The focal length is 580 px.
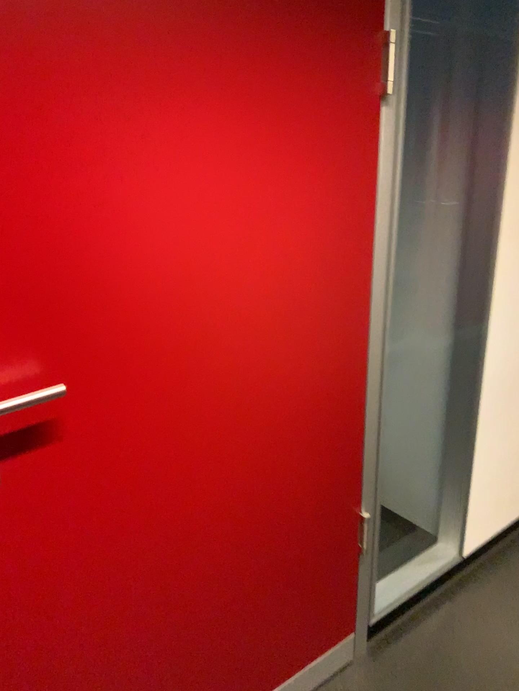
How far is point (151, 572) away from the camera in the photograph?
1128 mm

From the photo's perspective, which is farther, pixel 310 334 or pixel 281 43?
pixel 310 334

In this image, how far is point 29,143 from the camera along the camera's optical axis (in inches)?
31.7

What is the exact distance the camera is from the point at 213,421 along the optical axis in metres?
1.14

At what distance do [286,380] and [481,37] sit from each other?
3.67 feet

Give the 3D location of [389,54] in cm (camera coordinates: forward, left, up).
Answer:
(120, -27, 59)

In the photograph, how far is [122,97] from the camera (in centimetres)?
87

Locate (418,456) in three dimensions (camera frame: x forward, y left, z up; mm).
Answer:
(2066, -575, -424)

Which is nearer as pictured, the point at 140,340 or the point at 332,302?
the point at 140,340

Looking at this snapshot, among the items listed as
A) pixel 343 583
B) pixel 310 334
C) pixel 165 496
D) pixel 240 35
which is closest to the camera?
pixel 240 35

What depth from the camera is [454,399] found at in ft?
6.08

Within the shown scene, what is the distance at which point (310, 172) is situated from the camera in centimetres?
114

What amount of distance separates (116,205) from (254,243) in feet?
0.94

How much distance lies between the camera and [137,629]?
114cm

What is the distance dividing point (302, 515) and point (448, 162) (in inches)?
44.1

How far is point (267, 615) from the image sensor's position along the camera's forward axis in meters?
1.38

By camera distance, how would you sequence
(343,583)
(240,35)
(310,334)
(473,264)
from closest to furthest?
(240,35), (310,334), (343,583), (473,264)

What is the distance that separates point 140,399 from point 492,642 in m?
1.40

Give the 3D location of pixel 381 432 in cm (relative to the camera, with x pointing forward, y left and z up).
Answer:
(216, -46, -35)

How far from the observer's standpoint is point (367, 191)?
1.25 m

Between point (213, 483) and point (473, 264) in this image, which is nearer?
point (213, 483)

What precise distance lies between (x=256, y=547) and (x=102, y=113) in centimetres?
95

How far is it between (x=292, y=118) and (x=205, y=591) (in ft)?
3.21
